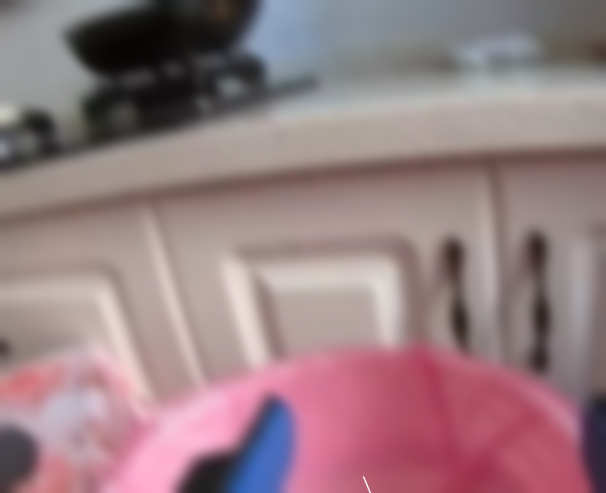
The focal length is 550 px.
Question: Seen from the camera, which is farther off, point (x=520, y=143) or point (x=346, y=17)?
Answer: point (x=346, y=17)

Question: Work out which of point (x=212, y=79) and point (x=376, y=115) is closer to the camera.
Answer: point (x=376, y=115)

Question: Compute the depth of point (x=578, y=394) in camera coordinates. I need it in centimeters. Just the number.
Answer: 43.0

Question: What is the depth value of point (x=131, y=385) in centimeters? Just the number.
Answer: 58.6

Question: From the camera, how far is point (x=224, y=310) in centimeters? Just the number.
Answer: 50.5

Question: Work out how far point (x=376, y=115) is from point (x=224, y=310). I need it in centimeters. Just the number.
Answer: 23.7

